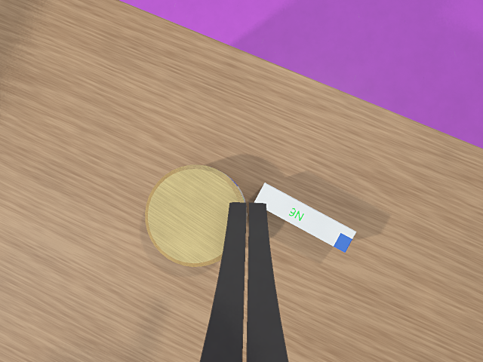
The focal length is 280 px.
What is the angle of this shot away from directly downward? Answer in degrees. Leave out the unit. 4
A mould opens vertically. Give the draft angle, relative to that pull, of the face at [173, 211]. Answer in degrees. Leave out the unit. 90
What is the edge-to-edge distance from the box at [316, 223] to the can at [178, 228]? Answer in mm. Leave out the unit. 8
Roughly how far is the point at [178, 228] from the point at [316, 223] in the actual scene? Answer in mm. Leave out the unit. 113
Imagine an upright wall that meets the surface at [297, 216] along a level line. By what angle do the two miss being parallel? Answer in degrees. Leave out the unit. 90
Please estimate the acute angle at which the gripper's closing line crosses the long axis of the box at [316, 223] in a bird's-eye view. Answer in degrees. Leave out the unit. 27
